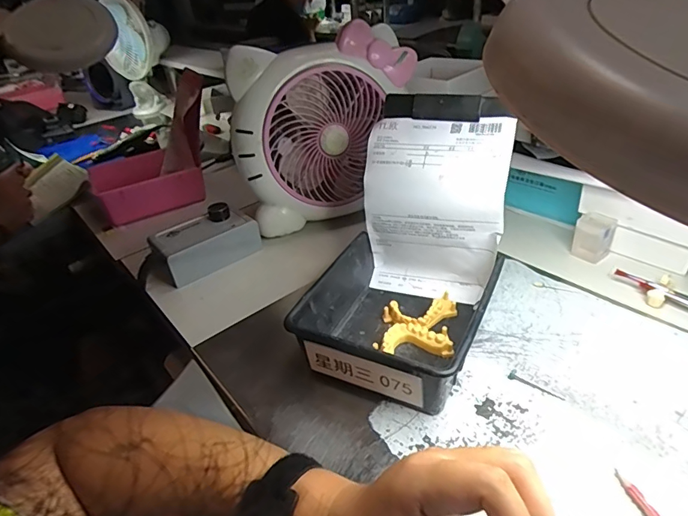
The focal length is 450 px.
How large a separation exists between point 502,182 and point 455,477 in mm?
295

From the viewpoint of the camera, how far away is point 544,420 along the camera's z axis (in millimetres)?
376

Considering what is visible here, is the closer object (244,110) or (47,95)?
(244,110)

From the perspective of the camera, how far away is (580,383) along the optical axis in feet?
1.32

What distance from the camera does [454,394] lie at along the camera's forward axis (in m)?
0.41

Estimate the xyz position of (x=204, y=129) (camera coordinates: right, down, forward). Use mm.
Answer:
(-352, -325, 1144)

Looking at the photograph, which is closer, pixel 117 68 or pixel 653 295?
pixel 653 295

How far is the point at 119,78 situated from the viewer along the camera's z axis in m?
1.36

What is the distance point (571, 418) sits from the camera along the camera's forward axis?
373mm

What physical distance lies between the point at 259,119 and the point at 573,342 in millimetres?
453

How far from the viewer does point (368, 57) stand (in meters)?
0.61

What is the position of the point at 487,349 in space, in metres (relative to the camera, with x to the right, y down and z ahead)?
(0.142, 0.090, 0.447)

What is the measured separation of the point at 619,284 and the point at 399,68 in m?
0.40

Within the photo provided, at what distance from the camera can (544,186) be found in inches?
25.30

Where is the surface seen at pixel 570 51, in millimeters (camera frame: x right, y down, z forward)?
(93, -85, 187)

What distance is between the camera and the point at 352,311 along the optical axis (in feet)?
1.67

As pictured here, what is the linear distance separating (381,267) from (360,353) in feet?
0.61

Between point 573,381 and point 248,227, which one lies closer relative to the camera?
point 573,381

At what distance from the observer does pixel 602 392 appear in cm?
39.3

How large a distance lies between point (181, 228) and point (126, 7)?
0.96 m

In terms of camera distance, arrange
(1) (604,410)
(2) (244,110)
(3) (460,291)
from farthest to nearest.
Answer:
(2) (244,110) > (3) (460,291) > (1) (604,410)

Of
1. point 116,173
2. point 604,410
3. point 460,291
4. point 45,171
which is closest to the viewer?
point 604,410

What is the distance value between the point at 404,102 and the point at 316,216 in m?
0.24
